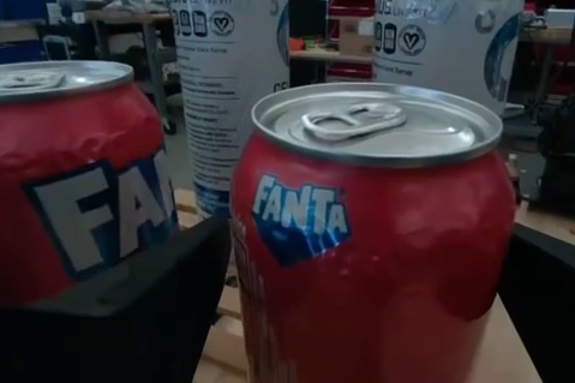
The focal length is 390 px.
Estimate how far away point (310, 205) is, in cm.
7.1
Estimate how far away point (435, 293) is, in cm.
7.3
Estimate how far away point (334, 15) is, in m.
3.89
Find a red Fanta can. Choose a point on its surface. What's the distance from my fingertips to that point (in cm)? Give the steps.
Where the fingertips would meet: pixel (368, 238), depth ≈ 11.0 cm
Red Fanta can: pixel (373, 233), depth ≈ 6.8 cm
Forward = object depth - fingertip depth = 6.8 - 11.0 = -4.2 cm
Right of the fingertips ≈ -0.3 cm
Down from the fingertips ≈ -0.8 cm
Distance = √(forward² + right² + down²) = √((-4.2)² + (-0.3)² + (-0.8)²) = 4.3 cm
